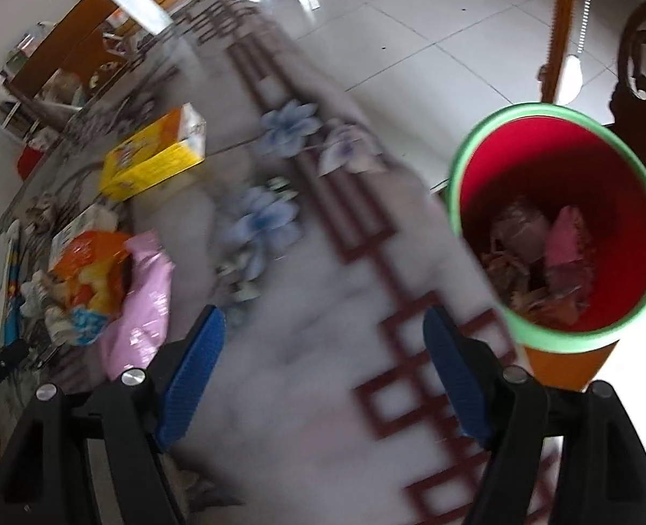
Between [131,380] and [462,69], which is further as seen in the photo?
[462,69]

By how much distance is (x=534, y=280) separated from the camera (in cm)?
37.3

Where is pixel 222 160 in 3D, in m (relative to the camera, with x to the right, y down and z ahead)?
(-0.095, -0.094, 0.290)

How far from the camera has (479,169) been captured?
1.022 feet

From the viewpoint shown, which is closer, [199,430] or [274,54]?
[199,430]

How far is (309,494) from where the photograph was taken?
0.177 meters

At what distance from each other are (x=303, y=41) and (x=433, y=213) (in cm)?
169.7

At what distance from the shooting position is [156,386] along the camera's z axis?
76 mm

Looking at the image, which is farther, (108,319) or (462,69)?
(462,69)

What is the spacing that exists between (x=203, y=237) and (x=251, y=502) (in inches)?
8.48

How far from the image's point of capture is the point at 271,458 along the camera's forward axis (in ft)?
0.636

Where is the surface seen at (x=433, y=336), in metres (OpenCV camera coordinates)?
(0.038, 0.026, 0.109)

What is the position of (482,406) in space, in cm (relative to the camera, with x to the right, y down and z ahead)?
(3.9, 3.7, 7.0)

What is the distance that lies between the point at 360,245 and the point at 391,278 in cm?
3.1

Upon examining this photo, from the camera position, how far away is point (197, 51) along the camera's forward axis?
394 mm

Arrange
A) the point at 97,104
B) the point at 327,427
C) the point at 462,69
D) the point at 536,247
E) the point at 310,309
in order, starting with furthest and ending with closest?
the point at 462,69 > the point at 97,104 > the point at 536,247 > the point at 310,309 > the point at 327,427

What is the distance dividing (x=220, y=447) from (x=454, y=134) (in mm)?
1118

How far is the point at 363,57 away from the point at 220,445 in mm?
1512

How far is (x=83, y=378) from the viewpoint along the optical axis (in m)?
0.282

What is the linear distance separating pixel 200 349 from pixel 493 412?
0.280 feet

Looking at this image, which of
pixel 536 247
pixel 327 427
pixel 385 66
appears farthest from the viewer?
pixel 385 66

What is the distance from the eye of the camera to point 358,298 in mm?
206

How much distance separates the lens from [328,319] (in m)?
0.209
